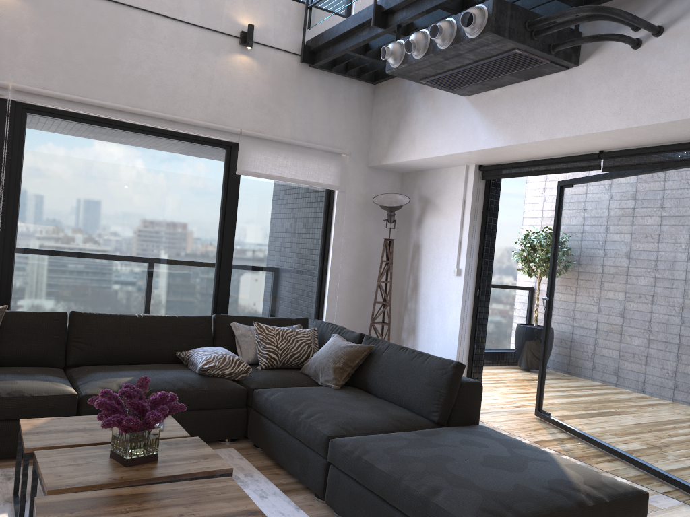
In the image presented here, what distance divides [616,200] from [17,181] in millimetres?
4286

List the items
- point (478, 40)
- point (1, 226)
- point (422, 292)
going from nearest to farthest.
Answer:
point (478, 40) → point (1, 226) → point (422, 292)

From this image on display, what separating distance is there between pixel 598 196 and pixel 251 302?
9.59 ft

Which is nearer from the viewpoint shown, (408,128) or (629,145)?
(629,145)

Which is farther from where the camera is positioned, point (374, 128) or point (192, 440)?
point (374, 128)

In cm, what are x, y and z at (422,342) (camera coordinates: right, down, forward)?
(68, 66, 524)

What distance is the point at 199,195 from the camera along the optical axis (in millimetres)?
4776

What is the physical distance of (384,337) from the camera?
17.8 ft

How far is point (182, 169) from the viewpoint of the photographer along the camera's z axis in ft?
15.4

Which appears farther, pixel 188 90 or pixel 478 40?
pixel 188 90

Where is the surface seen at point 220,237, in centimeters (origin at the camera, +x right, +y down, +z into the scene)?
(-101, -25, 487)

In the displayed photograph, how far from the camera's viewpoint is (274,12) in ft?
16.1

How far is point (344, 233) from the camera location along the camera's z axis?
539cm

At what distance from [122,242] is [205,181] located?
807mm

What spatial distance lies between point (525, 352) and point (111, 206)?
5310 millimetres

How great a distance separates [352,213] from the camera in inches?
213

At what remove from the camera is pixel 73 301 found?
4348 mm

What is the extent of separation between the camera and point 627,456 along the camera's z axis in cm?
409

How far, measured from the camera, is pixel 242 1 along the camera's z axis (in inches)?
188

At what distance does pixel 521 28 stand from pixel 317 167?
2305mm

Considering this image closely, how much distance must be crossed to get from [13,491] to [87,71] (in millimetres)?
2860

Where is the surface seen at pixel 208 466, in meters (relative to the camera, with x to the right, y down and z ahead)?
(-0.52, 0.76, 2.29)

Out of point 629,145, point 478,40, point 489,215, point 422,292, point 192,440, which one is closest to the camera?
point 192,440
